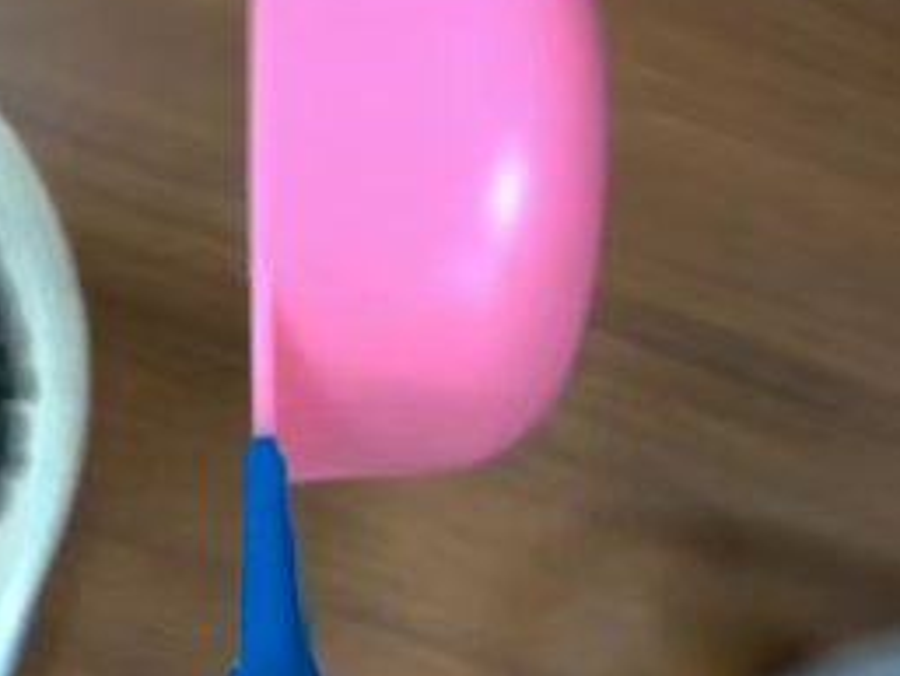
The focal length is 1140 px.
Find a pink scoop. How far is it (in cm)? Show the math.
Location: (425, 29)
Edges: (250, 152), (604, 152)
Size in the image = 604 - 250 = 354 px
True size ≈ 3.9 cm
Distance = focal length × true size / size in the image = 1140 × 3.9 / 354 = 12.6 cm
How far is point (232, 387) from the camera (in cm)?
31.9
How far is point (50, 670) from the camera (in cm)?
30.9
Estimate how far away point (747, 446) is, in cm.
32.5
